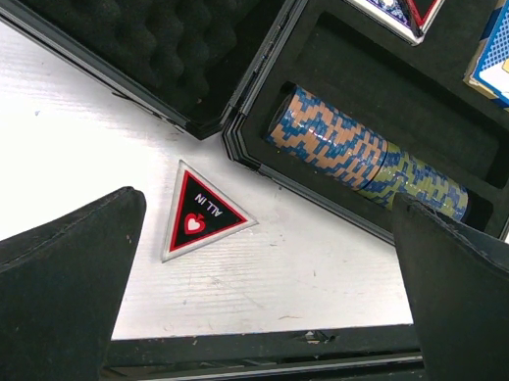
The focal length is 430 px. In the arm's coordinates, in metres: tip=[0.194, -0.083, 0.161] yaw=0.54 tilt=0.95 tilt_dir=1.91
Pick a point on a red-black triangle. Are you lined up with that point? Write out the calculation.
Red-black triangle: pixel (208, 216)
Going straight down, the gripper lands at: (214, 182)
Error right in the image ≈ -0.004 m
Error up in the image ≈ -0.024 m
Image right, in the arm's axes = (cos(yaw), sin(yaw)) = (cos(0.54), sin(0.54)) = (0.858, 0.514)
Image up, in the arm's axes = (-sin(yaw), cos(yaw)) = (-0.514, 0.858)
Move = error right * image right + error up * image up = -0.004 * (0.858, 0.514) + (-0.024) * (-0.514, 0.858) = (0.009, -0.023) m
Goal = tip + move = (0.194, -0.083) + (0.009, -0.023) = (0.203, -0.106) m
Length of the move = sqrt(0.009^2 + (-0.023)^2) = 0.025 m
Lined up (within 0.02 m)? 0.025 >= 0.02, so no
